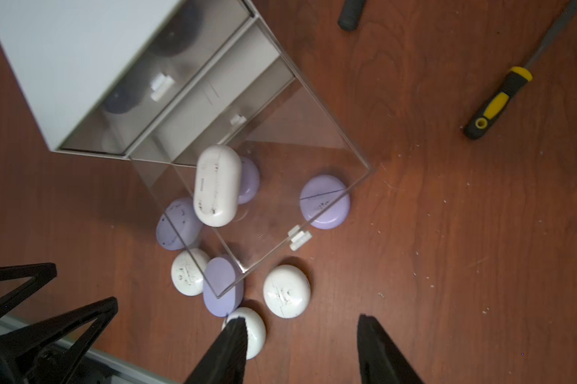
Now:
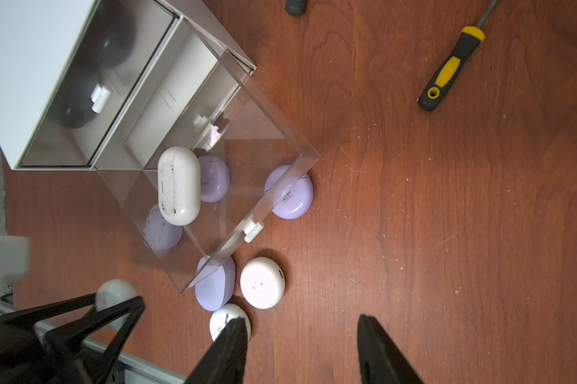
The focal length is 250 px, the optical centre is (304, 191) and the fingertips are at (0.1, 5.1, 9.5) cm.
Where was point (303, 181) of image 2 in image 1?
[344, 192]
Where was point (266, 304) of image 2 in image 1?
[290, 314]
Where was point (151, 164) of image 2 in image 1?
[182, 159]
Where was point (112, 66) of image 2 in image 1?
[168, 56]
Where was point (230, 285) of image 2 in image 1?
[241, 288]
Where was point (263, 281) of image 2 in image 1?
[289, 290]
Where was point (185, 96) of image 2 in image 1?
[231, 94]
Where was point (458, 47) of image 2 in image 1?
[506, 84]
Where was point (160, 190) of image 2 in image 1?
[198, 188]
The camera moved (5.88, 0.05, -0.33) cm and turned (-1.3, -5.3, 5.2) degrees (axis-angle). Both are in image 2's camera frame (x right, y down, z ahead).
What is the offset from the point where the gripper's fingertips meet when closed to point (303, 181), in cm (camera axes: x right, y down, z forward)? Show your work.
Match in image 1: (344, 192)
Lens distortion: small
With the camera's turn undone = (344, 192) rotated by (1.3, 5.3, -5.2) degrees = (368, 182)
Disparity in x = 368 - 303 = 65 px
Pixels from centre = 368 - 304 = 64 px
Depth = (focal length * move right - pixels from centre * move ahead) / disparity = (250 * 5.88 - 64 * (-0.33)) / 65 = (1470 - (-21.12)) / 65 = 1491.12 / 65 = 22.9 cm
Right of the camera = (x - centre x) * depth / focal length = (303 - 304) * 22.9 / 250 = -0.1 cm
Down from the camera = (y - centre y) * depth / focal length = (181 - 191) * 22.9 / 250 = -0.9 cm
Offset = (right, down, depth) - fingertips = (-0.1, -0.9, 22.9) - (0.1, 5.1, 9.5) = (-0.2, -6.0, 13.4) cm
Would the fingertips close on that exact spot? no
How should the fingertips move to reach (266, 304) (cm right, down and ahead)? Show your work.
Match in image 1: (290, 314)
Lens distortion: small
With the camera's turn undone = (290, 314) rotated by (1.3, 5.3, -5.2) degrees = (324, 307)
Disparity in x = 324 - 266 = 58 px
Pixels from centre = 324 - 304 = 20 px
Depth = (focal length * move right - pixels from centre * move ahead) / disparity = (250 * 5.88 - 20 * (-0.33)) / 58 = (1470 - (-6.6)) / 58 = 1476.6 / 58 = 25.5 cm
Right of the camera ~ -3.9 cm
Down from the camera ~ 10.8 cm
Offset = (right, down, depth) - fingertips = (-3.9, 10.8, 25.5) - (0.1, 5.1, 9.5) = (-4.0, 5.7, 16.0) cm
Would the fingertips close on that exact spot? no
